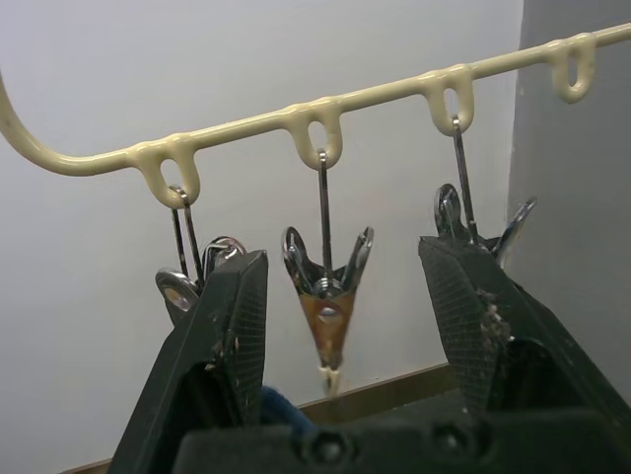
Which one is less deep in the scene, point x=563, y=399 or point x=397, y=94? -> Point x=563, y=399 is closest.
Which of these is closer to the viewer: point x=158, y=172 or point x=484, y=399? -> That's point x=484, y=399.
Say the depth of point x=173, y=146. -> I'd say 14.8 cm.
